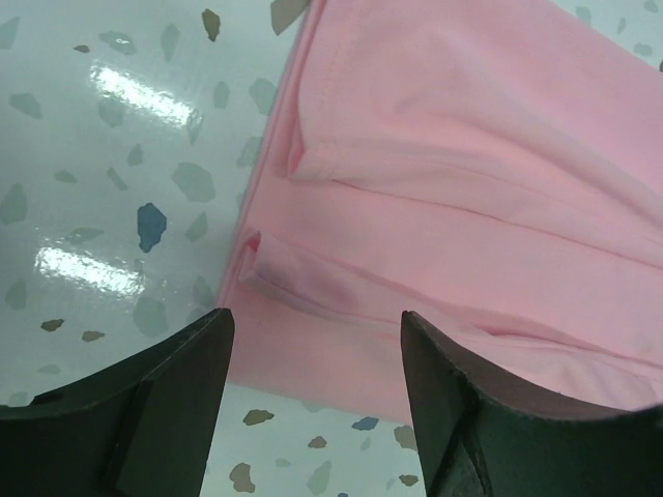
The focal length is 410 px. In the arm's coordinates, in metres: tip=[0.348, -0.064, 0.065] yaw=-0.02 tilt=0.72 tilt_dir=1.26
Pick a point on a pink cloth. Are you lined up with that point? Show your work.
Pink cloth: at (459, 171)
Spot straight below the gripper: (292, 284)
Offset right in the picture ≈ 0.090 m
Offset up in the picture ≈ 0.057 m
Picture right, in the arm's axes = (cos(yaw), sin(yaw)) = (cos(-0.02), sin(-0.02)) = (1.000, -0.020)
Picture up, in the arm's axes = (-sin(yaw), cos(yaw)) = (0.020, 1.000)
Move = offset right × picture right + offset up × picture up = 0.090 × (1.000, -0.020) + 0.057 × (0.020, 1.000) = (0.091, 0.055) m
New position = tip + move = (0.348, -0.064) + (0.091, 0.055) = (0.439, -0.009) m
Distance to move = √(0.091² + 0.055²) = 0.106 m
Lined up (within 0.02 m)? 0.106 ≥ 0.02, so no
